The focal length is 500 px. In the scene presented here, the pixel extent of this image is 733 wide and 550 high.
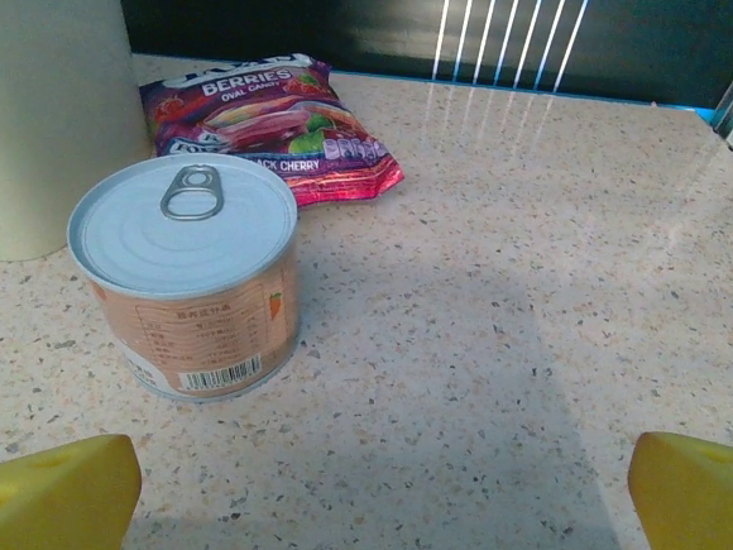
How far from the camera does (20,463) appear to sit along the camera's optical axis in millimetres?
80

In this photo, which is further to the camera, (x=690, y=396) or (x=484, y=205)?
(x=484, y=205)

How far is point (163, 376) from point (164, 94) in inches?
7.54

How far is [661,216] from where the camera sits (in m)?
0.300

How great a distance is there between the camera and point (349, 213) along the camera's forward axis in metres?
0.276

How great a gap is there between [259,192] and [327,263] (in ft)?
0.238

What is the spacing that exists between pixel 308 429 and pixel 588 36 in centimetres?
40.1

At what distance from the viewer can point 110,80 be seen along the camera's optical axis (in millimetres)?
246

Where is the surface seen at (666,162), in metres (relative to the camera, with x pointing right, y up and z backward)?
(0.215, 0.081, -0.348)

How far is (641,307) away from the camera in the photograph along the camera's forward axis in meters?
0.243

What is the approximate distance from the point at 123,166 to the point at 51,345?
0.370ft

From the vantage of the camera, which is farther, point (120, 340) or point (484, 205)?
point (484, 205)

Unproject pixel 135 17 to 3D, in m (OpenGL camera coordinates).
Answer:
(-0.191, 0.213, -0.410)

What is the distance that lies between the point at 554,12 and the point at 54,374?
426 mm

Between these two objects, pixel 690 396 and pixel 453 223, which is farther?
pixel 453 223

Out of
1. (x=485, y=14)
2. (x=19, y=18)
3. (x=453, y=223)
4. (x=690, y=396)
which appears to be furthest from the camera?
(x=485, y=14)

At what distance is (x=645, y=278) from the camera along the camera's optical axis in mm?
258

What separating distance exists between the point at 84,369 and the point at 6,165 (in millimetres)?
90

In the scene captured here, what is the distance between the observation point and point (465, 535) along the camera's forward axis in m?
0.162

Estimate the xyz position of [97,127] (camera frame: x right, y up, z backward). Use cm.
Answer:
(-13.2, 7.3, -24.4)

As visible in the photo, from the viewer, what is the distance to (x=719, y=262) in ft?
0.898

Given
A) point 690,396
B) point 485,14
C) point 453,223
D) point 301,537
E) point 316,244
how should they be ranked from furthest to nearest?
point 485,14 > point 453,223 > point 316,244 > point 690,396 > point 301,537

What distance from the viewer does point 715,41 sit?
41.0cm
